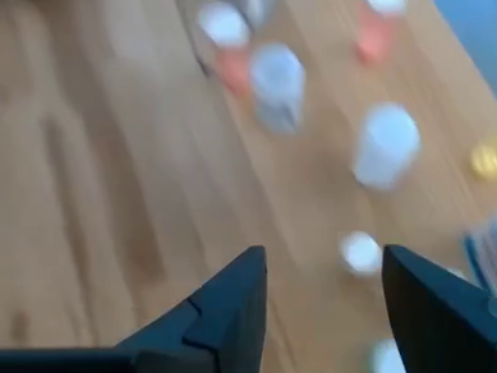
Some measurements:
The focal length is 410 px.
* **the small white-capped bottle at pixel column 276, row 69 axial distance ahead of gripper:** 171 millimeters
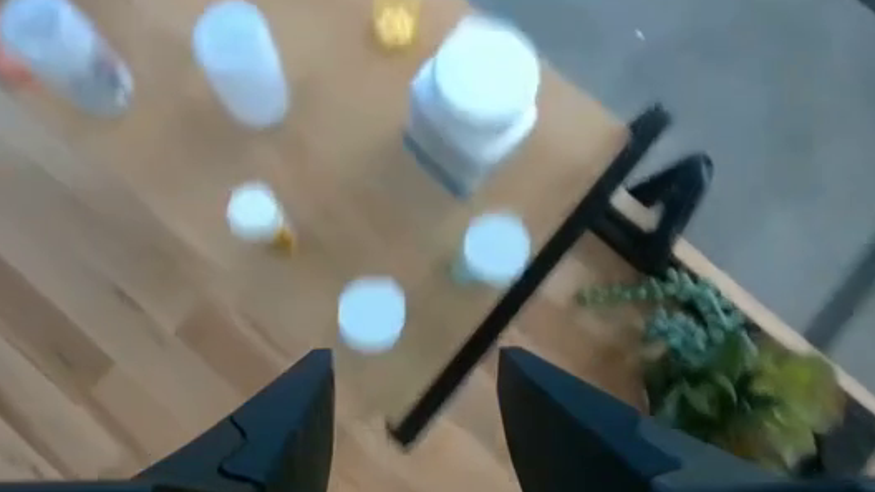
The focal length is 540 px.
* **the bottle at pixel column 48, row 35 axial distance ahead of gripper:** 147 millimeters
